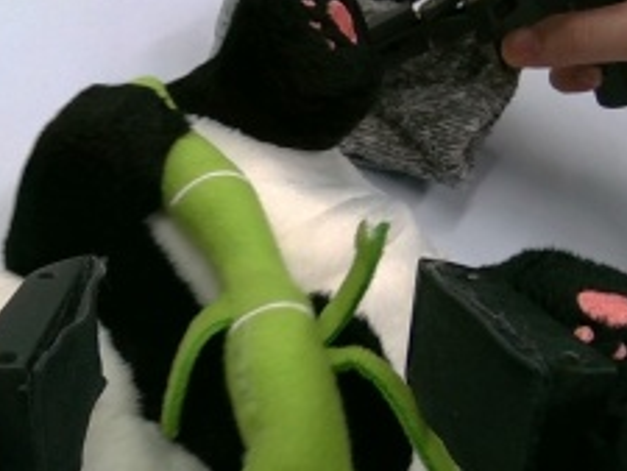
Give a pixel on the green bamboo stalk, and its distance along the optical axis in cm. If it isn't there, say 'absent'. [254, 355], 11.3cm
